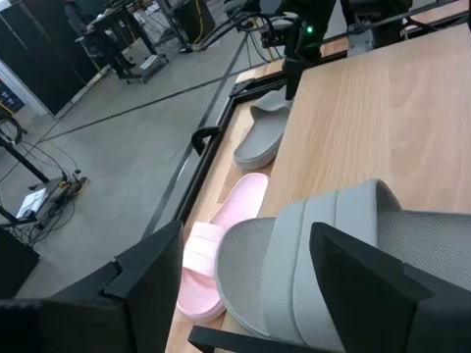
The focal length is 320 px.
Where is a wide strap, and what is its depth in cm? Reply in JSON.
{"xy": [201, 244], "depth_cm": 46.4}
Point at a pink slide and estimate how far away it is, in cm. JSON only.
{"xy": [199, 303], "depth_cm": 42.4}
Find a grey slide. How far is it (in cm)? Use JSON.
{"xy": [469, 248], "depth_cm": 18.1}
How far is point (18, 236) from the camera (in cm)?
281.4
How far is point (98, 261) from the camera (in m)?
2.150
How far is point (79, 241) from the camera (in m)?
2.448
